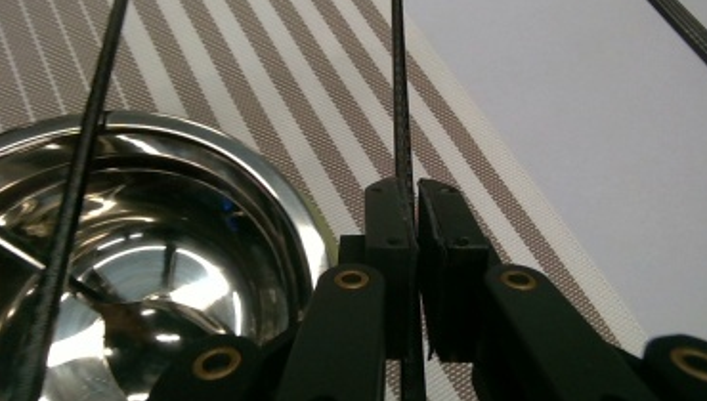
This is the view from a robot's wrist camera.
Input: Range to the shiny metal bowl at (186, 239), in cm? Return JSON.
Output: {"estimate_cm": 17.3}
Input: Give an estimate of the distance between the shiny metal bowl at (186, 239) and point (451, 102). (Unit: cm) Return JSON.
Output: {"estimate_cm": 15.1}
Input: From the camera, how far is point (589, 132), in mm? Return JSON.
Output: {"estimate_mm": 230}
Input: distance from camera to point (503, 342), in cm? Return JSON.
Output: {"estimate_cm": 6.4}
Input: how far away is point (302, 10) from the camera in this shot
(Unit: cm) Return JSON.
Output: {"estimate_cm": 23.9}
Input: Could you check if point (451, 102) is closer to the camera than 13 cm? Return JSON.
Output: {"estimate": false}
